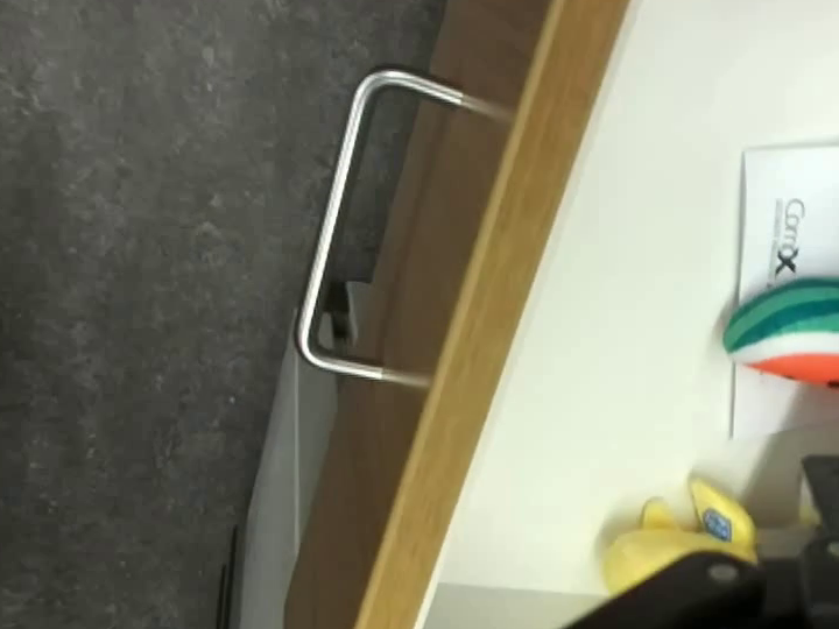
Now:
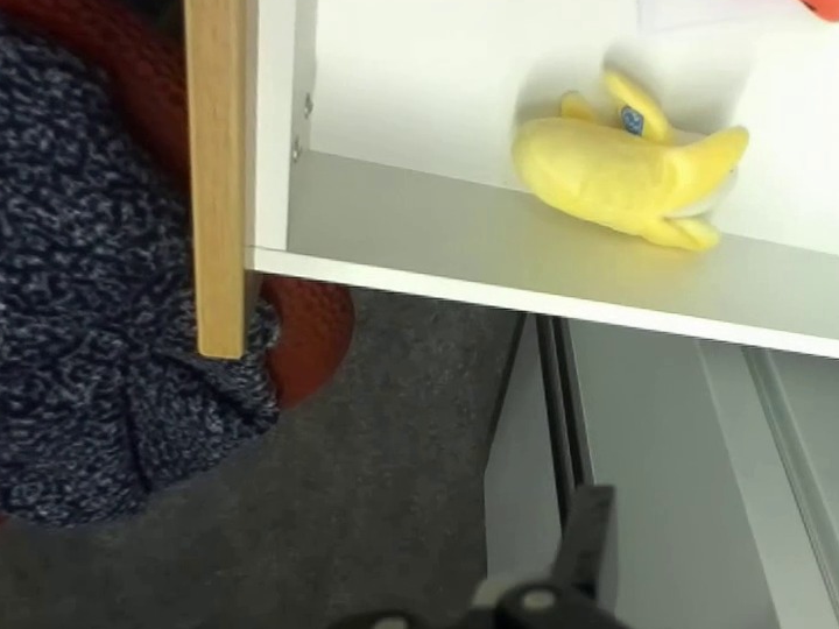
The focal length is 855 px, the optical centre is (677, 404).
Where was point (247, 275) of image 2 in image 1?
out of view
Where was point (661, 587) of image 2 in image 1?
out of view
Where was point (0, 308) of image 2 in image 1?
out of view
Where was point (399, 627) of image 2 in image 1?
on the gripper
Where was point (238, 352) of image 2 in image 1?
out of view
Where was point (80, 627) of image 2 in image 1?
out of view
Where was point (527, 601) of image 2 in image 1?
on the gripper
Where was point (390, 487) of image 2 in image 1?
out of view
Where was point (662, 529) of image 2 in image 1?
out of view
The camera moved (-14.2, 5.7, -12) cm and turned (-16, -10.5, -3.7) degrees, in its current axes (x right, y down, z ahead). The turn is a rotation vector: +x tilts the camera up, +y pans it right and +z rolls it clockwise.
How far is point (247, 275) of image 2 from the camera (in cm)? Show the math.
Same point in image 1: out of view, so can't triangulate
Depth ≈ 38.8 cm
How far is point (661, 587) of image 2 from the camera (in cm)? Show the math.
Same point in image 1: out of view, so can't triangulate
Depth ≈ 66.9 cm
